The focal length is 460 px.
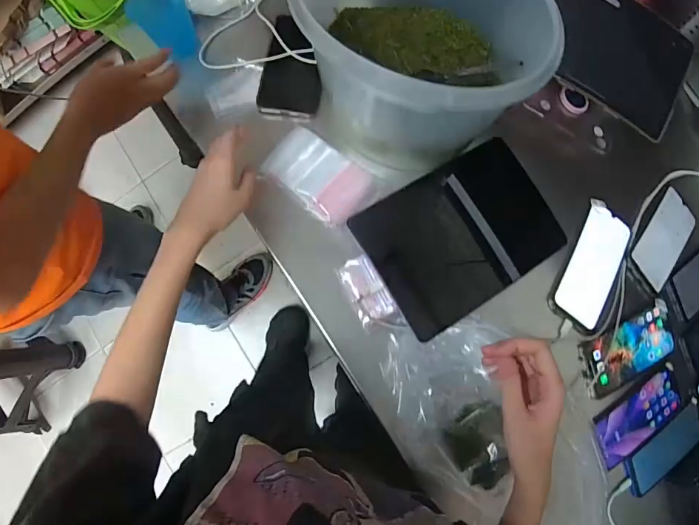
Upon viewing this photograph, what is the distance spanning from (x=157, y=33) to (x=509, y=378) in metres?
0.62

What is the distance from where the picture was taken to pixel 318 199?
1.758ft

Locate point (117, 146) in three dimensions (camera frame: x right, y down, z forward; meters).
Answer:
(-0.724, -0.402, 1.312)

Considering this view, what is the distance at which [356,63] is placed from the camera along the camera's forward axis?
1.117 ft

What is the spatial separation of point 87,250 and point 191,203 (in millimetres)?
201

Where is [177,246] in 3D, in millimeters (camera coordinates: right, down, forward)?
(-151, -16, 387)

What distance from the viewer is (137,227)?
605 millimetres

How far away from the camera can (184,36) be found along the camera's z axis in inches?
22.39

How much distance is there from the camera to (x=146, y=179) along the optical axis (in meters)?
1.34

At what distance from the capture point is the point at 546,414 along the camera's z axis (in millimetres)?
337

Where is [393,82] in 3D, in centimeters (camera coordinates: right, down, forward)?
(3.9, -14.1, 34.0)

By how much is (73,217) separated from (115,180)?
3.073 feet

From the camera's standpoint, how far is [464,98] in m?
0.34

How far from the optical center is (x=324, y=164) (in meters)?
0.55

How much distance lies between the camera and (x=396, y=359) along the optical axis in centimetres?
51.7
